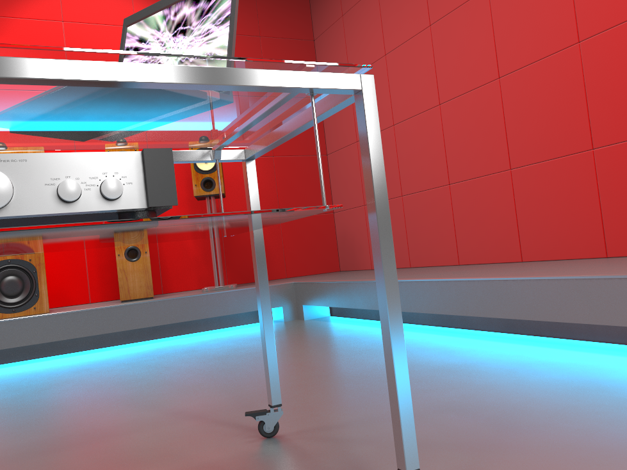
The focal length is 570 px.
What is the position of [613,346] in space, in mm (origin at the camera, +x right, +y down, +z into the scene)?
(991, 370, 1888)

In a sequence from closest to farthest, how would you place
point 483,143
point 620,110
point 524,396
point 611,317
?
point 524,396 → point 611,317 → point 620,110 → point 483,143

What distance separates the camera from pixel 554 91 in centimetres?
277

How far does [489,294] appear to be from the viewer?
216 centimetres

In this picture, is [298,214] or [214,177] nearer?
[298,214]

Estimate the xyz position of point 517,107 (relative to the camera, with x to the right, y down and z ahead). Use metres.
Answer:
(1.07, -0.67, 2.99)

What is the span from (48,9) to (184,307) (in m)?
2.35

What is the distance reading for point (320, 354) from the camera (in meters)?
2.35

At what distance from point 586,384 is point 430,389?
1.31 ft

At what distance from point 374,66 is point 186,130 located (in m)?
3.23

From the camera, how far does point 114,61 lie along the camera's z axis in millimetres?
727

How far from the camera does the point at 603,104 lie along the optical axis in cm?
255

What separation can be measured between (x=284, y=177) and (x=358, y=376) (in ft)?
9.77

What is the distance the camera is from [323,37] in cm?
475

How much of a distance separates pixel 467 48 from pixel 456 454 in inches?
107

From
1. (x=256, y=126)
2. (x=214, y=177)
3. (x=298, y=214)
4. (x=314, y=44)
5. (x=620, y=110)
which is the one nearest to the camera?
(x=298, y=214)

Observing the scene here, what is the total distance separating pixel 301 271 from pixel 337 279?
1248 millimetres

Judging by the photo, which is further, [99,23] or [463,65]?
[99,23]

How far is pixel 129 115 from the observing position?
0.98m

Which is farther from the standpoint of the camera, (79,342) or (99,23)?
(99,23)

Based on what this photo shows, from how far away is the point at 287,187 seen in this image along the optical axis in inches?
184

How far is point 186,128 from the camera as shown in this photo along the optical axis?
43.7 inches

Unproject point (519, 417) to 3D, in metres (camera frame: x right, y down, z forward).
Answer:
(0.46, 0.41, 1.27)
